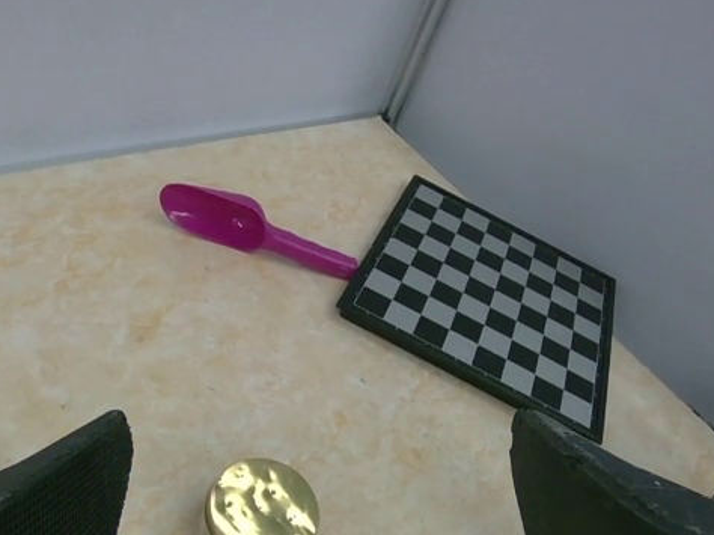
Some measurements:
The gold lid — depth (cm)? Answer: 47
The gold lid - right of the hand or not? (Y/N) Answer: N
